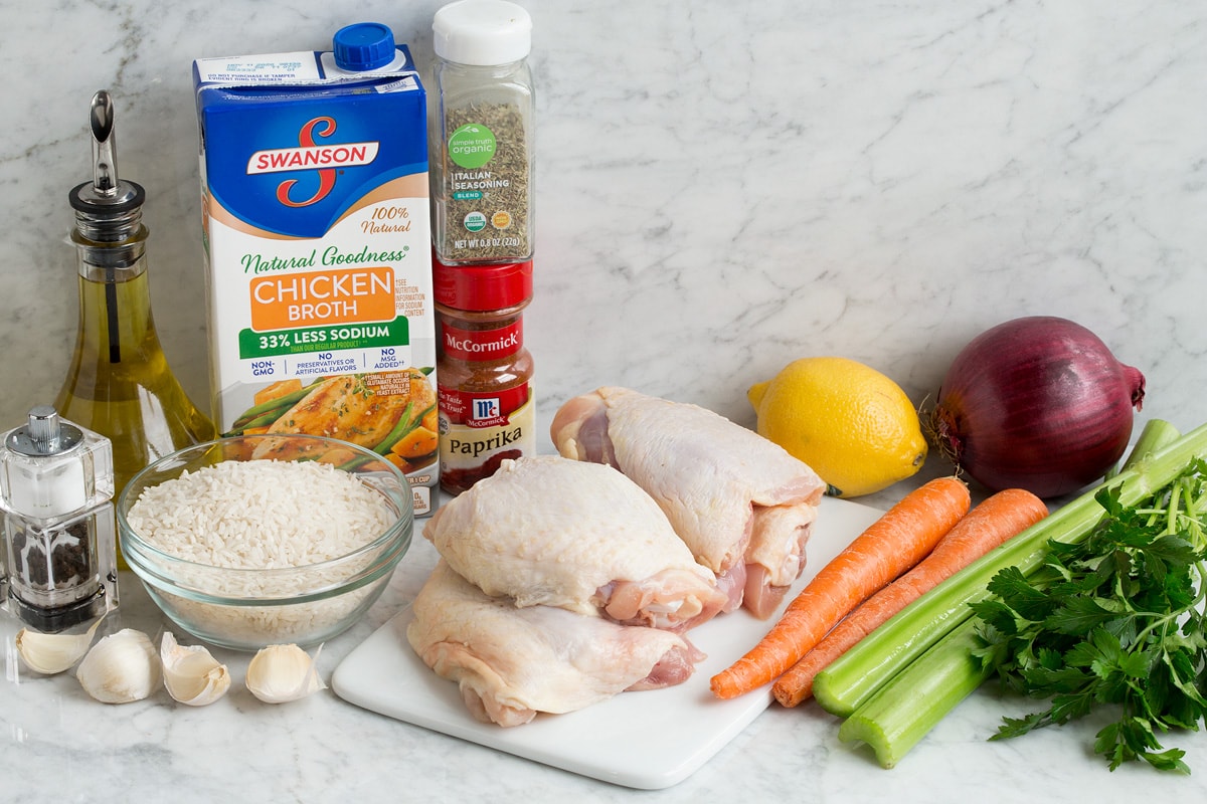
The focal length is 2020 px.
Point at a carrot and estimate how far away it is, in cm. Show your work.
Location: (916, 582)
Edges: (773, 693), (1030, 493)
Apparent size = √((1030 - 773)² + (693 - 493)²) = 326 px
Real size ≈ 14.4 cm
Distance from the camera = focal length · real size / apparent size = 2020 · 14.4 / 326 = 89.2 cm
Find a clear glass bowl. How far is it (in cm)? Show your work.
Location: (270, 590)
Edges: (134, 573), (409, 539)
Apparent size = √((409 - 134)² + (573 - 539)²) = 277 px
Real size ≈ 11.3 cm
Distance from the camera = focal length · real size / apparent size = 2020 · 11.3 / 277 = 82.4 cm
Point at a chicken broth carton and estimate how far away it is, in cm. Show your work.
Location: (320, 249)
Edges: (298, 54), (417, 514)
Apparent size = √((417 - 298)² + (514 - 54)²) = 475 px
Real size ≈ 20.4 cm
Distance from the camera = focal length · real size / apparent size = 2020 · 20.4 / 475 = 86.8 cm
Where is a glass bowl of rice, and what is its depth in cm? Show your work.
Location: (267, 537)
Edges: (122, 544), (411, 530)
Apparent size = √((411 - 122)² + (544 - 530)²) = 289 px
Real size ≈ 12.0 cm
Distance from the camera = focal length · real size / apparent size = 2020 · 12.0 / 289 = 83.9 cm
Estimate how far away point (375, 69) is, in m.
0.86
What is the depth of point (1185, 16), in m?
0.93
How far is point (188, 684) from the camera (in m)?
0.80
